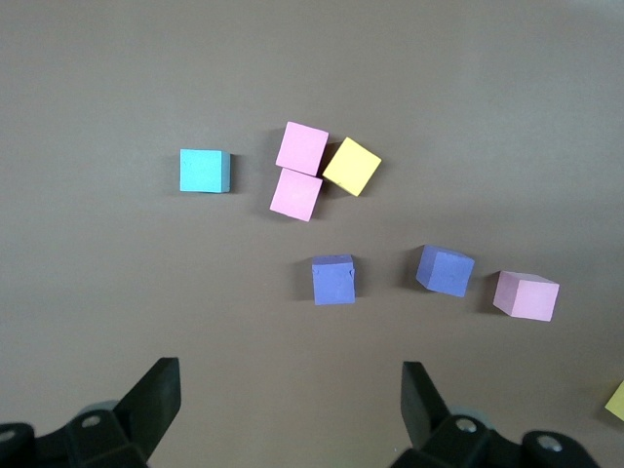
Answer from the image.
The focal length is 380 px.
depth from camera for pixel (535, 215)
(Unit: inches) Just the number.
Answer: 24.0
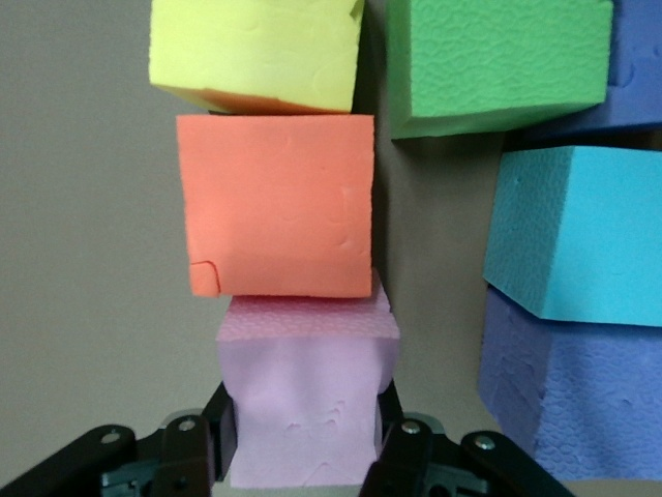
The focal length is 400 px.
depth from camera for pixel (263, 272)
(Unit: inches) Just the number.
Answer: 5.3
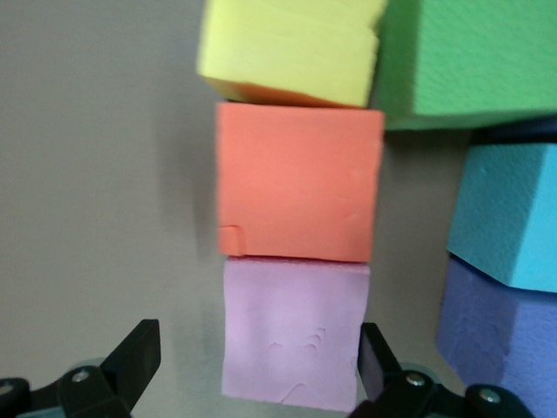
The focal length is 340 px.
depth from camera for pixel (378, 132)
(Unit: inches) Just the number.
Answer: 5.0
